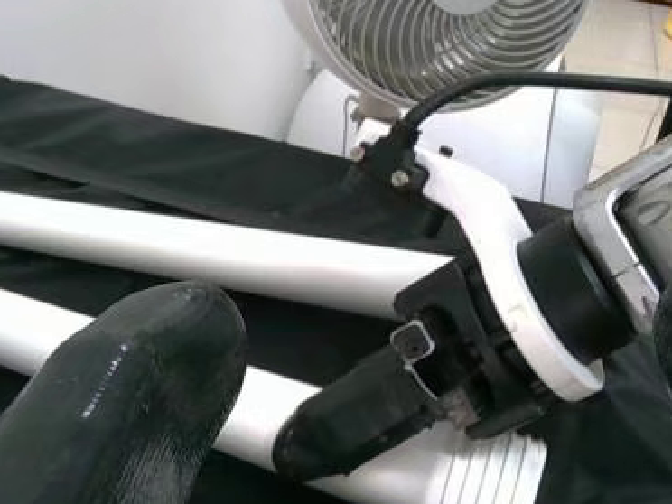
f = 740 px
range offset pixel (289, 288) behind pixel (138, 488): 267 mm
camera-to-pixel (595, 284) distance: 217 mm
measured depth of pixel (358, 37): 596 mm
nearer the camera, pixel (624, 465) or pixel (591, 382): pixel (591, 382)
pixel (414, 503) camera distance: 258 mm
